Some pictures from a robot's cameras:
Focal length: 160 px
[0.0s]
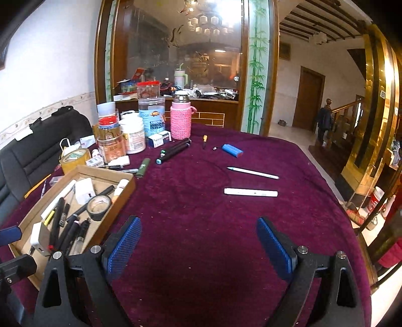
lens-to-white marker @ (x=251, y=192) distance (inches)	13
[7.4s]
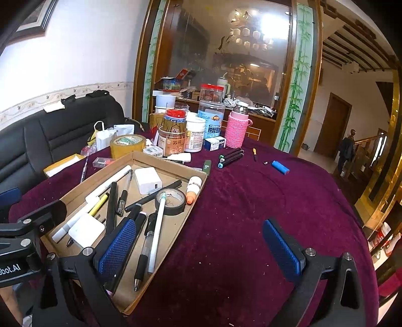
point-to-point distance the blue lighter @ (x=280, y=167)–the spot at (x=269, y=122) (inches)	32
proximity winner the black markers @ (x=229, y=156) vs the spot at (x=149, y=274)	spot at (x=149, y=274)
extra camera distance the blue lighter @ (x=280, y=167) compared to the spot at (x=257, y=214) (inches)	8
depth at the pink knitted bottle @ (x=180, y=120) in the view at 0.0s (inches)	21
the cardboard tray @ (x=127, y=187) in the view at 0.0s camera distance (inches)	11
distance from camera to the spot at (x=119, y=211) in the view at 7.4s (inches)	9
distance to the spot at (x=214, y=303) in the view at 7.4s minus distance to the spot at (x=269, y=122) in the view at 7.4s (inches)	-39
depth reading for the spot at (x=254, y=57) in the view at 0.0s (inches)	39
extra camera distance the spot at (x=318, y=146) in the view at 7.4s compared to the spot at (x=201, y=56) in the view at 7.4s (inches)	96
